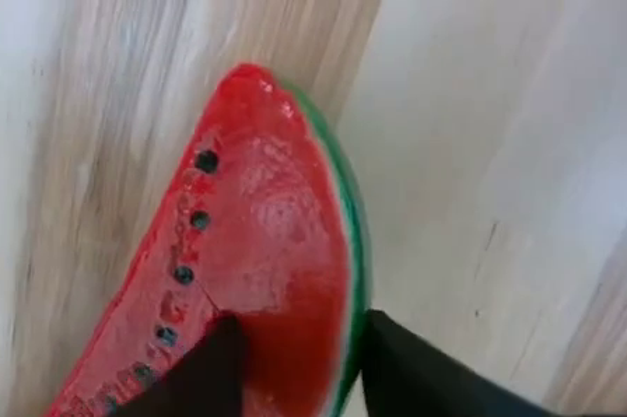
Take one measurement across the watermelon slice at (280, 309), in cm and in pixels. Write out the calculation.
True span ≈ 5.5 cm
Opposite edges: (144, 239), (354, 348)
Span in the image = sqrt((354 - 144)^2 + (348 - 239)^2) = 237 px
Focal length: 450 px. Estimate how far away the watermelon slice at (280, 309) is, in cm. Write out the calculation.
Depth = focal length * true span / span in the image = 450 * 5.5 / 237 = 10.4 cm
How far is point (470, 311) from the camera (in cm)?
13.8
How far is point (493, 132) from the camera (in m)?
0.119
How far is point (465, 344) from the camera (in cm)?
14.2
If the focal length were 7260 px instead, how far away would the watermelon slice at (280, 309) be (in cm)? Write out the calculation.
Depth = focal length * true span / span in the image = 7260 * 5.5 / 237 = 168.5 cm
